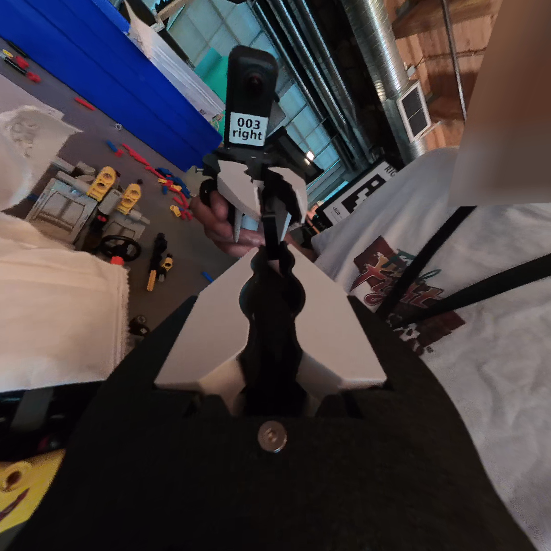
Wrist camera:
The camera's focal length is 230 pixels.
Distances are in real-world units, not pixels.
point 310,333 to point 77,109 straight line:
40.8cm
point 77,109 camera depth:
29.2cm
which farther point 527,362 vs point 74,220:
Point 527,362
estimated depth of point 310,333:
7.9cm
